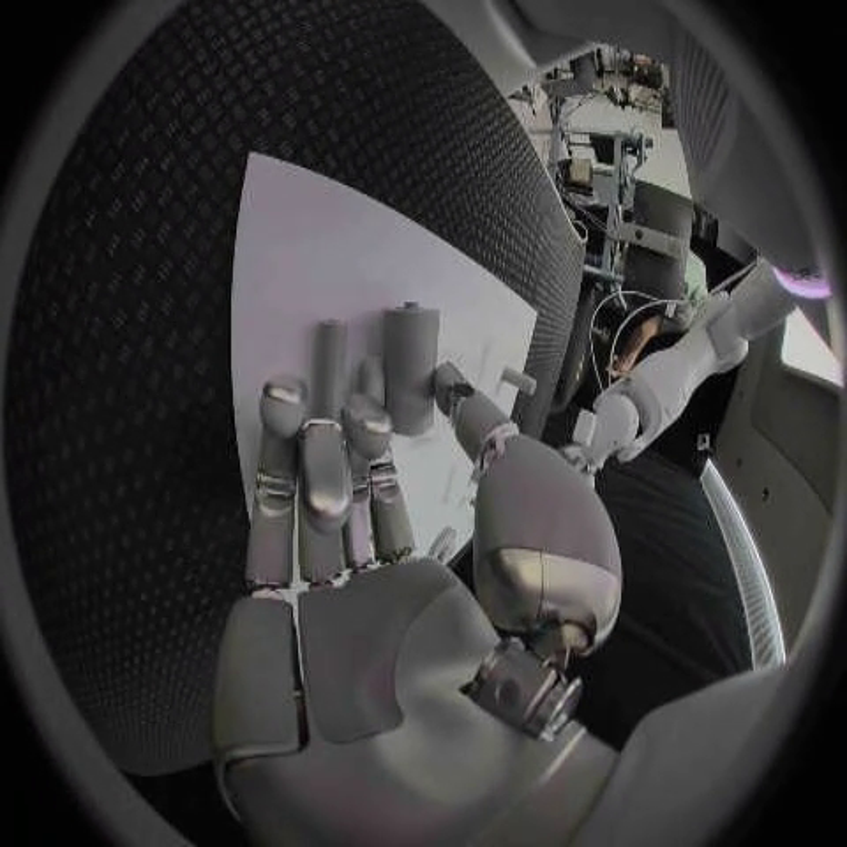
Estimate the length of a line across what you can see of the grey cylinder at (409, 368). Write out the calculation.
Actual span ≈ 3.1 cm
Edges: (383, 368), (434, 368)
Apparent span = 434 - 383 = 51 px
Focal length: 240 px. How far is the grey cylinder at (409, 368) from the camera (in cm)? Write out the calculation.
Depth = focal length · actual span / apparent span = 240 · 3.1 / 51 = 14.6 cm
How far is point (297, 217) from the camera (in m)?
0.09
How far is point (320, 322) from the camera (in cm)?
11.5
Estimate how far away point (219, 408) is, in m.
0.09
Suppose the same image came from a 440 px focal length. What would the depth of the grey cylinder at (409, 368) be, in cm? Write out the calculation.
Depth = focal length · actual span / apparent span = 440 · 3.1 / 51 = 26.7 cm
